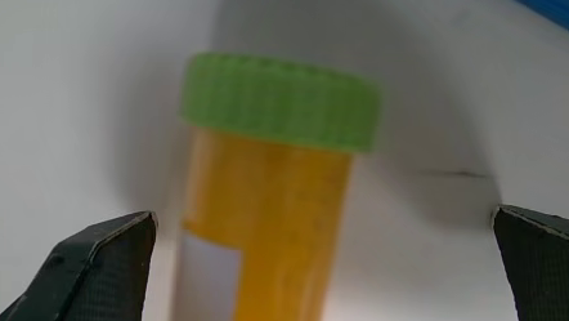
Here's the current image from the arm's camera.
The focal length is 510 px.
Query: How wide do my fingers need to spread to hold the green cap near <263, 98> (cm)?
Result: Something like 1.2 cm.
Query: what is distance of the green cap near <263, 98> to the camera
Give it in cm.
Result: About 7.5 cm from the camera.
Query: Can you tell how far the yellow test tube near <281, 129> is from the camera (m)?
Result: Depth: 0.075 m.
